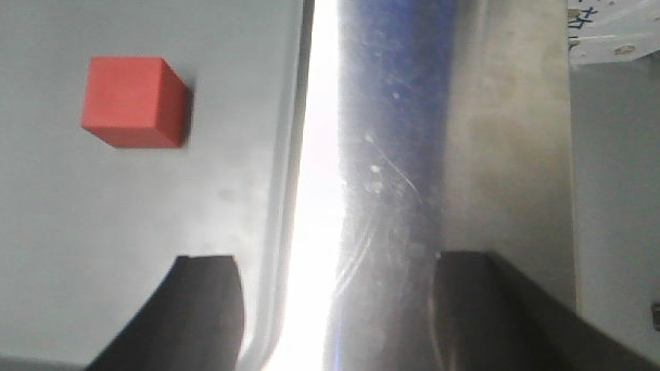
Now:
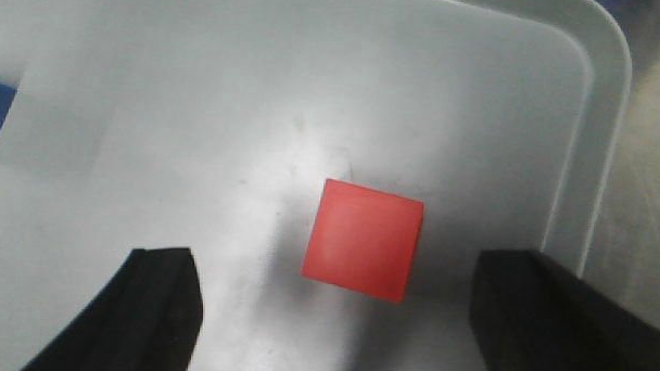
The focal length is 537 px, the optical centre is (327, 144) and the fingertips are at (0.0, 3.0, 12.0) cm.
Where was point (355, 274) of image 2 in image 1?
[119, 115]
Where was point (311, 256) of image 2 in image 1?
[85, 109]
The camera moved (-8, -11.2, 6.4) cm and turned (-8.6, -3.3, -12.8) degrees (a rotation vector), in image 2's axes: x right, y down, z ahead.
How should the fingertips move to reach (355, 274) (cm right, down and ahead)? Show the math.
Same point in image 1: (119, 115)
Lens distortion: small
Without the rotation = (119, 115) rotated by (8.6, 3.3, 12.8) degrees = (169, -8)
Disparity in y = -8 − 274 = -282 px
Pixels from centre = -8 − 144 = -152 px
Depth = (focal length × move down − pixels from centre × move ahead) / disparity = (537 × (-11.2) − (-152) × 6.4) / (-282) = (-6014.4 − (-972.8)) / (-282) = -5041.6 / (-282) = 17.9 cm
Right of the camera = (x − centre x) × depth / focal length = (355 − 327) × 17.9 / 537 = 0.9 cm
Down from the camera = (y − centre y) × depth / focal length = (274 − 144) × 17.9 / 537 = 4.3 cm
Offset = (right, down, depth) − fingertips = (0.9, 4.3, 17.9) − (0.0, 3.0, 12.0) = (0.9, 1.3, 5.9) cm
Between the fingers? no
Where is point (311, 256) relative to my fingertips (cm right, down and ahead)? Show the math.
Same point in image 1: (85, 109)
Lens distortion: small
Without the rotation = (85, 109) rotated by (8.6, 3.3, 12.8) degrees = (138, -21)
Disparity in y = -21 − 256 = -277 px
Pixels from centre = -21 − 144 = -165 px
Depth = (focal length × move down − pixels from centre × move ahead) / disparity = (537 × (-11.2) − (-165) × 6.4) / (-277) = (-6014.4 − (-1056)) / (-277) = -4958.4 / (-277) = 17.9 cm
Right of the camera = (x − centre x) × depth / focal length = (311 − 327) × 17.9 / 537 = -0.5 cm
Down from the camera = (y − centre y) × depth / focal length = (256 − 144) × 17.9 / 537 = 3.7 cm
Offset = (right, down, depth) − fingertips = (-0.5, 3.7, 17.9) − (0.0, 3.0, 12.0) = (-0.5, 0.7, 5.9) cm
Between the fingers? no
